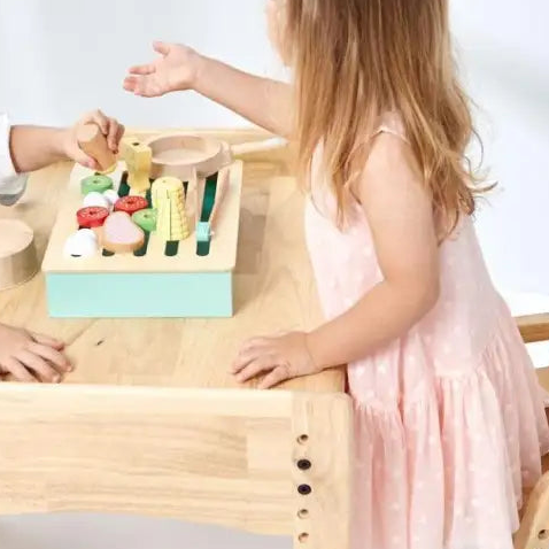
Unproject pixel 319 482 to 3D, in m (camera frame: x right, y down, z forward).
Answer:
(0.04, 0.19, 1.34)

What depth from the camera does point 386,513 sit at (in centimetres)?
151

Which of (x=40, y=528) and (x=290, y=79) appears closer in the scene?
(x=290, y=79)

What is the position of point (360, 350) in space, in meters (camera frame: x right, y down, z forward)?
(0.08, 0.07, 1.39)

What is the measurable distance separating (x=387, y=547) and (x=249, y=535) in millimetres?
386

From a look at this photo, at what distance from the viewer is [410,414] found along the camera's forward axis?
4.85ft

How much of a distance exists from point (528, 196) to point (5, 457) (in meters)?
1.26

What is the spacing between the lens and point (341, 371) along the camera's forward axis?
1.41 m

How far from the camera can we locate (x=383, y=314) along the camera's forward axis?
4.55ft

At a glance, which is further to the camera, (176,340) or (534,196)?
(534,196)

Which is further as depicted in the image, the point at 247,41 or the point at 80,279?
the point at 247,41

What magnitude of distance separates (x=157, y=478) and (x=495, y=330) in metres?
0.41

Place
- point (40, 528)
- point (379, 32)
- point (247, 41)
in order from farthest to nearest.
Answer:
1. point (247, 41)
2. point (40, 528)
3. point (379, 32)

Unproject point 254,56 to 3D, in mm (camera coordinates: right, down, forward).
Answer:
(-33, -358, 2309)

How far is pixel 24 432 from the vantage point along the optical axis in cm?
134

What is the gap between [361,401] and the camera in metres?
1.47

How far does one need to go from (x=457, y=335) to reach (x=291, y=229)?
25 centimetres

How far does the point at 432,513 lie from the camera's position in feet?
4.91

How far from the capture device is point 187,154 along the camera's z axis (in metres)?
1.69

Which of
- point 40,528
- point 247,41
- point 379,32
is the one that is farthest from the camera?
point 247,41

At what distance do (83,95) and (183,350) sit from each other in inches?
44.0

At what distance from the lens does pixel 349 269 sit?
57.7 inches

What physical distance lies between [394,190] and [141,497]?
0.38 m
